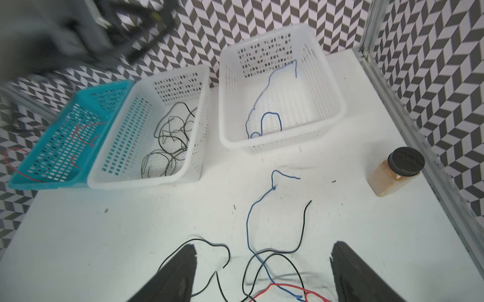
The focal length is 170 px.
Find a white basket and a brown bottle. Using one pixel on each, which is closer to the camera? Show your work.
White basket: pixel (306, 100), depth ≈ 46.4 cm
Brown bottle: pixel (399, 168), depth ≈ 24.6 cm
Comparison: 24.6 < 46.4
Closer to the camera: brown bottle
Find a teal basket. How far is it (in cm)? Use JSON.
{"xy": [58, 162], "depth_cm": 53.7}
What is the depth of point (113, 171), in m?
0.43
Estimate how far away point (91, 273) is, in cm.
42.7
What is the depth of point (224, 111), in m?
0.41
